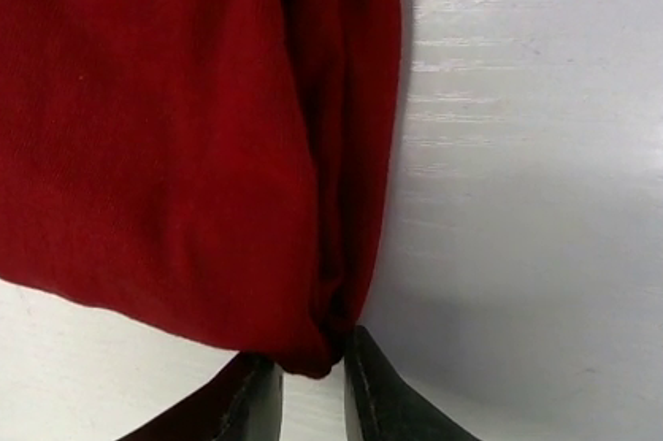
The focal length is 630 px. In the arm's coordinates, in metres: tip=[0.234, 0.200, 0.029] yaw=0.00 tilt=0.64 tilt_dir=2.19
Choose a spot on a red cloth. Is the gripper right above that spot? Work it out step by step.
Red cloth: pixel (114, 97)
Spot straight below the gripper: (312, 342)
Error right in the image ≈ -0.048 m
Error up in the image ≈ 0.056 m
Image right, in the arm's axes = (cos(yaw), sin(yaw)) = (cos(0.00), sin(0.00)) = (1.000, 0.000)
Image up, in the arm's axes = (-sin(yaw), cos(yaw)) = (0.000, 1.000)
Move = error right × image right + error up × image up = -0.048 × (1.000, 0.000) + 0.056 × (0.000, 1.000) = (-0.048, 0.056) m
Target = tip + move = (0.234, 0.200) + (-0.048, 0.056) = (0.186, 0.256) m
Length of the move = √((-0.048)² + 0.056²) = 0.074 m
Lined up (within 0.02 m)? 0.074 ≥ 0.02, so no
